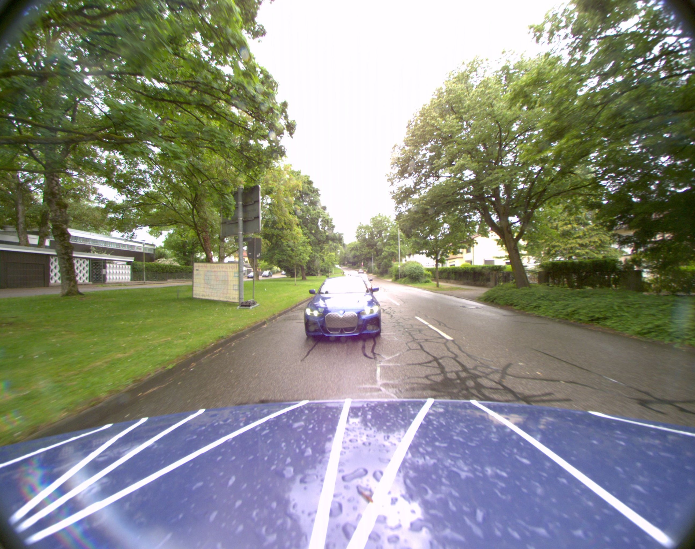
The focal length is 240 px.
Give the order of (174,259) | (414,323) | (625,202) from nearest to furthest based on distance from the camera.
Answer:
(414,323), (625,202), (174,259)

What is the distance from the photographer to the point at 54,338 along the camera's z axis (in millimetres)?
5433

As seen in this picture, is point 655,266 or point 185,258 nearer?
point 655,266

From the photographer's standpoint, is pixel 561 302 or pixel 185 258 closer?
pixel 561 302

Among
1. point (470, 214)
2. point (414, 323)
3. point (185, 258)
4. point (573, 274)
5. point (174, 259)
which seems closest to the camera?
point (414, 323)

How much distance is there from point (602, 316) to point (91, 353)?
40.5 ft

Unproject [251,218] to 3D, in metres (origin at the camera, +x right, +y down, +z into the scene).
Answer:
(-4.10, -2.48, 10.32)

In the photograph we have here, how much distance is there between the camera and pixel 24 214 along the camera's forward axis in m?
22.3

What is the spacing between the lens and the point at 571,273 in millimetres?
13118

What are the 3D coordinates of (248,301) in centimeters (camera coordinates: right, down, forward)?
(-506, 124, 1236)

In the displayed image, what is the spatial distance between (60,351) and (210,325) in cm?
294

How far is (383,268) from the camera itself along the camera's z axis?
51909mm

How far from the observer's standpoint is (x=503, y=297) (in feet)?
36.9

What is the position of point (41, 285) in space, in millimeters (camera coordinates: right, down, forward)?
(-26221, 744, 20819)

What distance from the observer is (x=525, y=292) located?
36.0 ft

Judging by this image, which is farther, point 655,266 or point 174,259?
point 174,259

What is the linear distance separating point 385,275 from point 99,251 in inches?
1668

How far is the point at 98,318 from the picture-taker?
300 inches

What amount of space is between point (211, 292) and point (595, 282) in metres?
18.5

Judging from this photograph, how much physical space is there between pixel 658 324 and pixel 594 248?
16.0 meters

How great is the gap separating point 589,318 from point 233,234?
13113 mm

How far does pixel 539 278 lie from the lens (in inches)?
593

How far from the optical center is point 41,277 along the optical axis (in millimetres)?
20860
